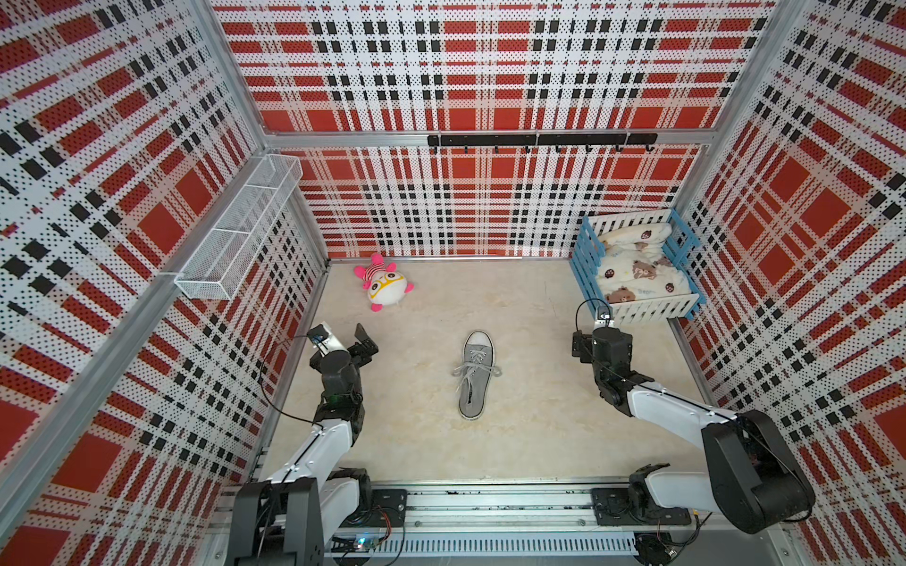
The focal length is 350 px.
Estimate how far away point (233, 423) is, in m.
0.812
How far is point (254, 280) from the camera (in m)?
0.897
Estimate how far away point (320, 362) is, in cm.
65.5
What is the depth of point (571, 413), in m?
0.887
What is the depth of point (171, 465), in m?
0.646
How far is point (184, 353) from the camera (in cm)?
67.8
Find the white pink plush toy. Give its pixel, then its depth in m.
(384, 285), 1.064 m
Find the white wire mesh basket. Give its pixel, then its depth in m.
(210, 274), 0.690 m
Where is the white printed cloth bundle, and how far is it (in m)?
(633, 265), 1.059 m
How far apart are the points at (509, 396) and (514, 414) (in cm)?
4.7
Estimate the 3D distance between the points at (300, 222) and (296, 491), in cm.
88.4
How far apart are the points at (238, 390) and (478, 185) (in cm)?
84.4
